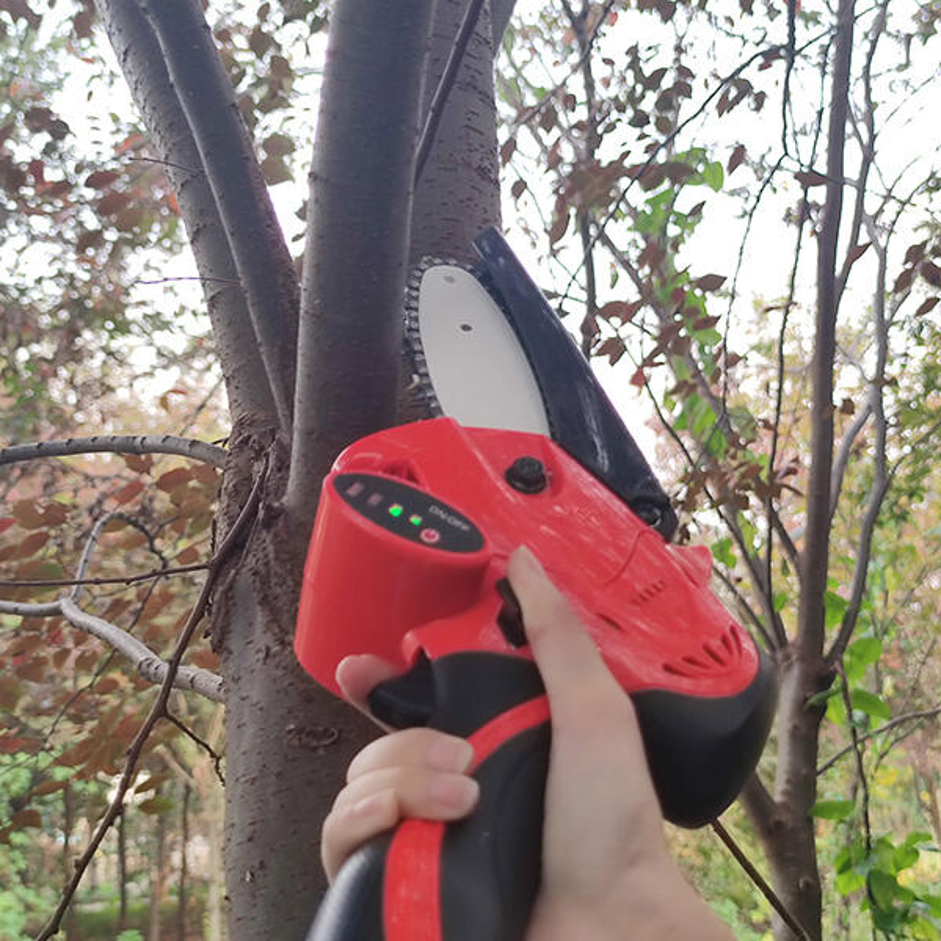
the black plastic shroud camera depth: 49 cm
pixel (x=510, y=513) depth value: 44 cm
pixel (x=491, y=309) distance to camera: 52 cm
direct distance the black plastic shroud @ (x=581, y=389)–the red motor housing @ (x=458, y=592): 12 cm
pixel (x=408, y=582)–pixel (x=491, y=309) distance: 15 cm
the red motor housing @ (x=458, y=592) range from camera: 41 cm
